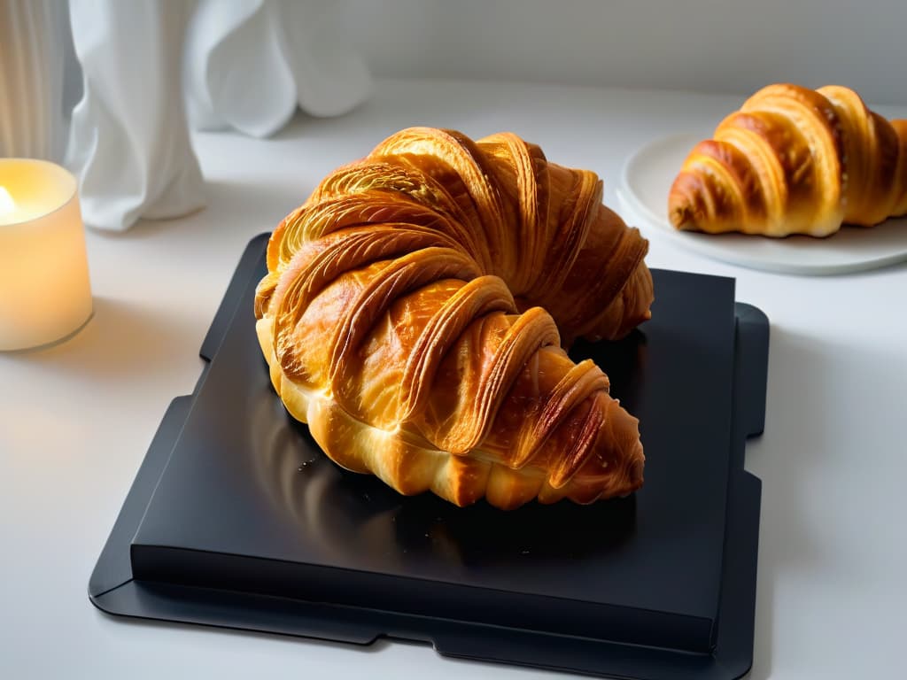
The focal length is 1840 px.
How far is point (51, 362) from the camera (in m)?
0.734
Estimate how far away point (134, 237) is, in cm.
81.8
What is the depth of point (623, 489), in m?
0.631
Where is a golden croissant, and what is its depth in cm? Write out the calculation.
Location: (456, 321)
Edge pixels: (312, 196), (641, 479)
Span in the image = √((641 - 312)² + (479 - 196)²) = 434 px
Real span ≈ 15.0 cm
Depth = focal length × real span / span in the image = 1840 × 15.0 / 434 = 63.6 cm
